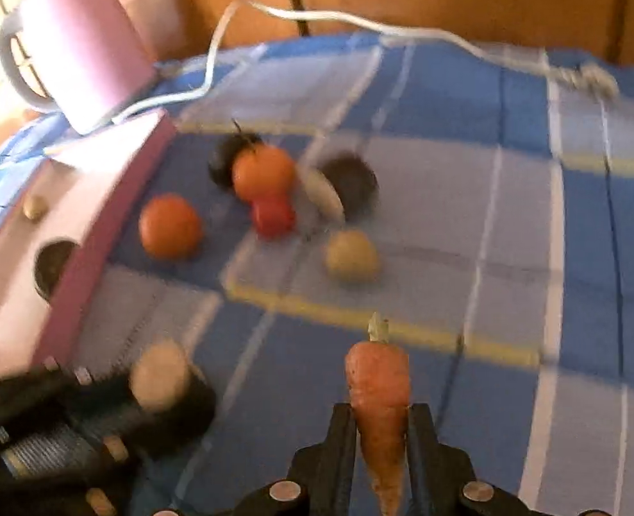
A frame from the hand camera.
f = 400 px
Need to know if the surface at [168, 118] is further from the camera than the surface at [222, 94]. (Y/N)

N

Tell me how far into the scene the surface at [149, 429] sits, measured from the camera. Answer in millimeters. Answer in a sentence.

The surface at [149, 429] sits about 131 millimetres away.

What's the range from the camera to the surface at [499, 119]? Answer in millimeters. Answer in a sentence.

The camera is 261 millimetres from the surface at [499, 119].

